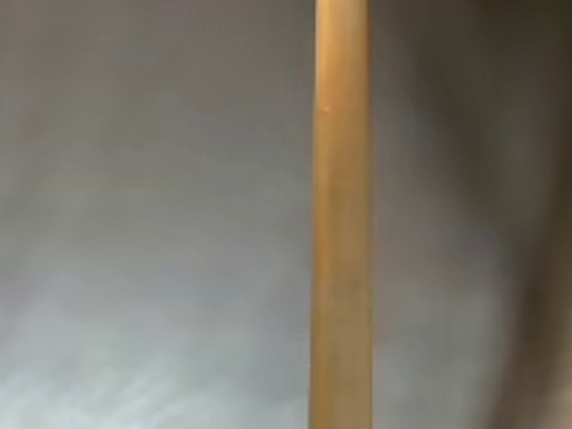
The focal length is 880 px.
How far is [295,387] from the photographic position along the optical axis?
0.199 meters

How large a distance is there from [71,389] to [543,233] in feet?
0.370

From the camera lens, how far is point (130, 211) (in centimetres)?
19.8

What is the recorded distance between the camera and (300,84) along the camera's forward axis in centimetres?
19.4

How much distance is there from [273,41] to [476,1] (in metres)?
0.045

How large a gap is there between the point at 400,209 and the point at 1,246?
3.55 inches

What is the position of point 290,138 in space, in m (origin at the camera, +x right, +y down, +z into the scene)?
(0.001, -0.017, 0.195)

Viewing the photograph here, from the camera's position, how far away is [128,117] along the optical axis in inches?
7.72

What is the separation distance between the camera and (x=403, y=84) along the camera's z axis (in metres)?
0.192

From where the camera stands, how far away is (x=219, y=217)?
0.197 metres

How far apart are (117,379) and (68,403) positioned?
1.3 cm

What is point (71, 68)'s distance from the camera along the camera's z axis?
196 mm

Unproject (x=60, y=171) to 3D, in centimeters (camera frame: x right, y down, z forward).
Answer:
(-5.0, -1.0, 19.8)

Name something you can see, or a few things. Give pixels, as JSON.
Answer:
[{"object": "thin wooden chopstick", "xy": [335, 141]}]

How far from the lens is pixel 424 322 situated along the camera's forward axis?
196 millimetres
